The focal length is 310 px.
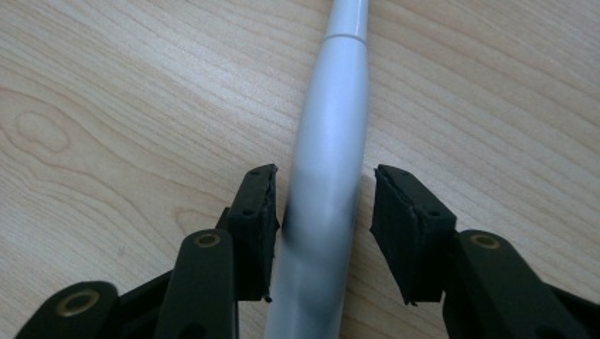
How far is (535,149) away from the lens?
0.392 feet

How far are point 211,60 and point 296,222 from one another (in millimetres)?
76

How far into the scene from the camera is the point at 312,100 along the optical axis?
0.358ft

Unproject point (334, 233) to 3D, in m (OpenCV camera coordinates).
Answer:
(0.010, 0.019, 0.090)

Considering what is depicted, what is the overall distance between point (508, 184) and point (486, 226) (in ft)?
0.062

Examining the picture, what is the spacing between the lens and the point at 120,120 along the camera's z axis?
125mm

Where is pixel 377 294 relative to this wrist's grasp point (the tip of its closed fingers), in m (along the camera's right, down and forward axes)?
(0.021, 0.042, 0.005)

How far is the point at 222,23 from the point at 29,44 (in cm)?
8.2

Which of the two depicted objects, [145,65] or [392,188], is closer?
[392,188]

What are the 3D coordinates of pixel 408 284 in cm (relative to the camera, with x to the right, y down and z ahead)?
(2.6, 2.8, 7.5)

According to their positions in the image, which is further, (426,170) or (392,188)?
(426,170)

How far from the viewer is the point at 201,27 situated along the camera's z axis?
0.416ft

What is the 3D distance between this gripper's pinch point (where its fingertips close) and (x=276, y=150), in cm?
2.5

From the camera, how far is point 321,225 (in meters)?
0.096

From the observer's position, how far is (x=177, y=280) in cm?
5.6

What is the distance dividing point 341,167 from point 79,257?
10.9cm

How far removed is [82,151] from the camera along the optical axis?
0.125 m

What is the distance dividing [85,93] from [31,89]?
0.076 feet

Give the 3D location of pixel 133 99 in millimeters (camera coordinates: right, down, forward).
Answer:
(-68, -29, 126)

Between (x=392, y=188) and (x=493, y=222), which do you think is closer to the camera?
(x=392, y=188)

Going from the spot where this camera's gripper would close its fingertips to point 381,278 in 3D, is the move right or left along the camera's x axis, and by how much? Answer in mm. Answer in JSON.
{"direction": "right", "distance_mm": 23}

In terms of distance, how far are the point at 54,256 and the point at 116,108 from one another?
0.064 meters

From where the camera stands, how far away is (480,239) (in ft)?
0.220

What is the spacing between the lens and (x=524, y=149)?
12.0 centimetres

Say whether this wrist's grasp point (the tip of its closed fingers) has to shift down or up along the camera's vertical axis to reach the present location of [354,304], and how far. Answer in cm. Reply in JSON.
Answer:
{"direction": "down", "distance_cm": 4.5}
